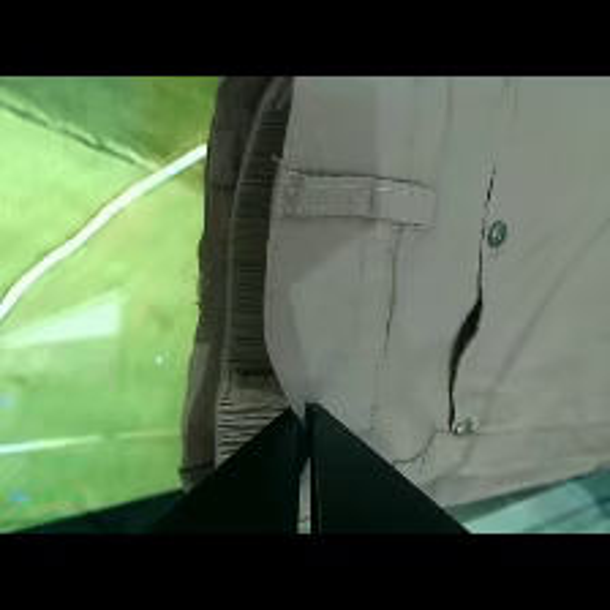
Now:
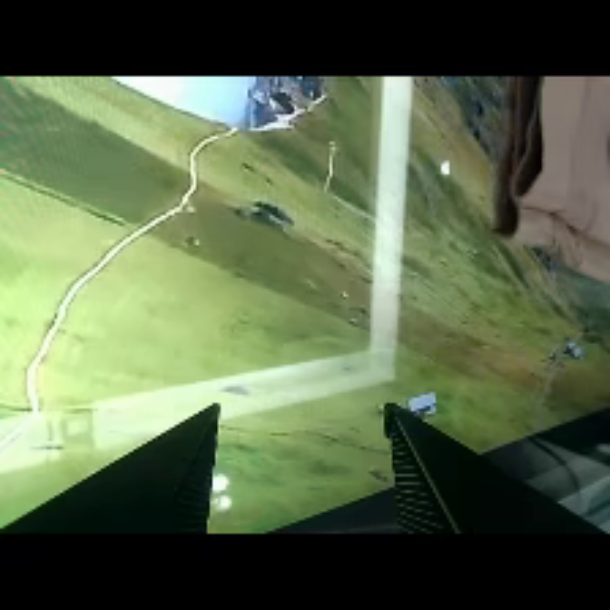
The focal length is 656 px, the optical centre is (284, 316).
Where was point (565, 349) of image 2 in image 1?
out of view
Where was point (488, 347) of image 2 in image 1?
out of view
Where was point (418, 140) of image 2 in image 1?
out of view
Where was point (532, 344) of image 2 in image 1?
out of view
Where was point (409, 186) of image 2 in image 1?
out of view
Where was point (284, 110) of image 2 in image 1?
out of view
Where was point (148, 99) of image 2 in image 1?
out of view
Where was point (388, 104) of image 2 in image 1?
out of view
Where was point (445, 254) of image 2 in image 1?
out of view
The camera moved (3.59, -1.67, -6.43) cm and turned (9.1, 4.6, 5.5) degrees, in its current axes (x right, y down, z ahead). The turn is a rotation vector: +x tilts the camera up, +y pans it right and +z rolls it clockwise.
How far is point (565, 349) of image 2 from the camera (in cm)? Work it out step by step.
Same point in image 1: out of view, so can't triangulate
Estimated depth ≈ 46.6 cm
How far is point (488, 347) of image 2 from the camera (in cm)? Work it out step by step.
Same point in image 1: out of view, so can't triangulate
Estimated depth ≈ 41.4 cm
